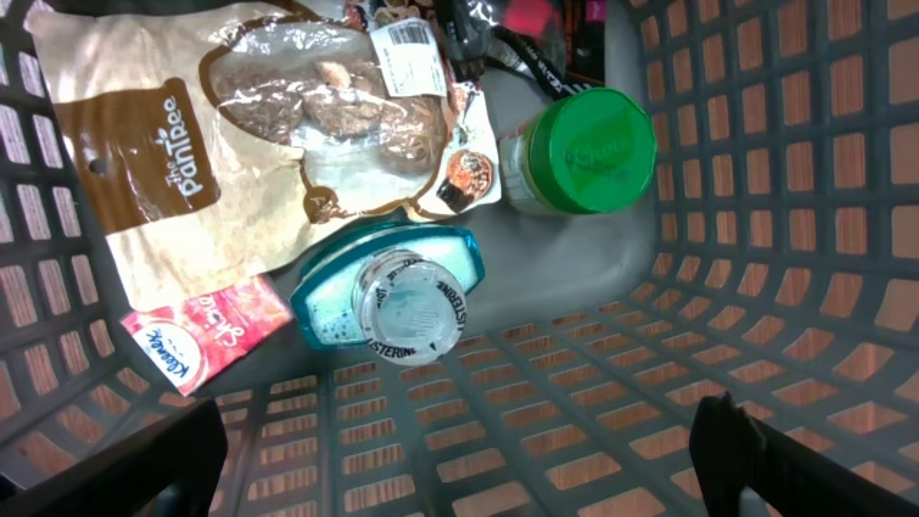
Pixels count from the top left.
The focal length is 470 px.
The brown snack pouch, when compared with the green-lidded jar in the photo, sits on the left.
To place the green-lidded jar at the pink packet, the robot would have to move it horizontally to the left in the image.
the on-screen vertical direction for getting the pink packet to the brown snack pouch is up
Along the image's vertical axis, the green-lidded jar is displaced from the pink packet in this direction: up.
